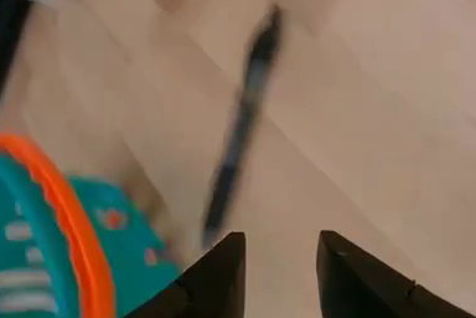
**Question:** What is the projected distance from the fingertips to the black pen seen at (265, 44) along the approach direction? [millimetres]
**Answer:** About 137 millimetres.

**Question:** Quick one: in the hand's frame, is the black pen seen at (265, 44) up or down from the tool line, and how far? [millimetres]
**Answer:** 49 millimetres up.

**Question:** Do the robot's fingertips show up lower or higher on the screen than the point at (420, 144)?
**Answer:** Lower.

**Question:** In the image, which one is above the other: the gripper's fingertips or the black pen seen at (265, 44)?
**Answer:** The black pen seen at (265, 44).

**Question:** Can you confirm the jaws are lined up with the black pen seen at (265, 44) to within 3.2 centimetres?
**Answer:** Nope.

